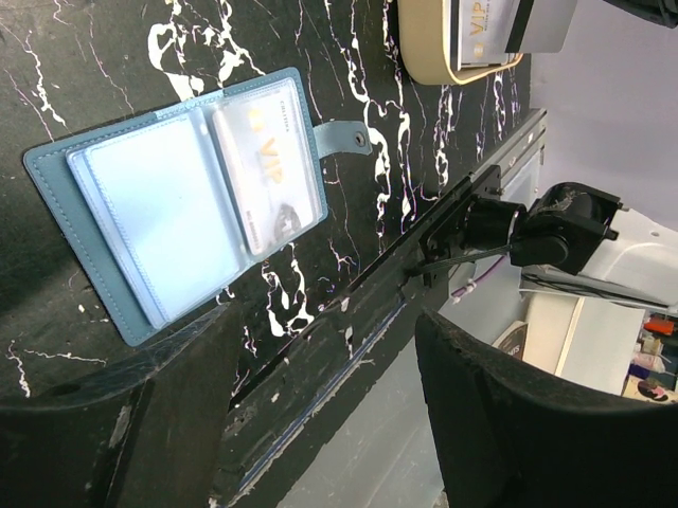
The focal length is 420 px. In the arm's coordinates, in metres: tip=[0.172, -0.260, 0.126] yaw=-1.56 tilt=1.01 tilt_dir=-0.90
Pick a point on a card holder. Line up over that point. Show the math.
Card holder: at (167, 200)
Spot straight below the gripper: (170, 252)
Offset right in the picture ≈ 0.002 m
Offset up in the picture ≈ 0.026 m
Picture right, in the arm's axes = (cos(yaw), sin(yaw)) = (cos(-1.56), sin(-1.56)) = (0.011, -1.000)
Picture up, in the arm's axes = (-sin(yaw), cos(yaw)) = (1.000, 0.011)
Move = offset right · picture right + offset up · picture up = 0.002 · (0.011, -1.000) + 0.026 · (1.000, 0.011) = (0.026, -0.002) m
New position = tip + move = (0.172, -0.260) + (0.026, -0.002) = (0.198, -0.262) m
Distance to move = √(0.026² + (-0.002)²) = 0.026 m
Lined up before moving (within 0.02 m)? 0.026 ≥ 0.02, so no
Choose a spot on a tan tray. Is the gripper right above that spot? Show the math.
Tan tray: at (422, 18)
Spot straight below the gripper: (170, 252)
Offset right in the picture ≈ 0.203 m
Offset up in the picture ≈ 0.134 m
Picture right, in the arm's axes = (cos(yaw), sin(yaw)) = (cos(-1.56), sin(-1.56)) = (0.011, -1.000)
Picture up, in the arm's axes = (-sin(yaw), cos(yaw)) = (1.000, 0.011)
Move = offset right · picture right + offset up · picture up = 0.203 · (0.011, -1.000) + 0.134 · (1.000, 0.011) = (0.136, -0.202) m
New position = tip + move = (0.172, -0.260) + (0.136, -0.202) = (0.308, -0.462) m
Distance to move = √(0.136² + (-0.202)²) = 0.244 m
Lined up (within 0.02 m)? 0.244 ≥ 0.02, so no
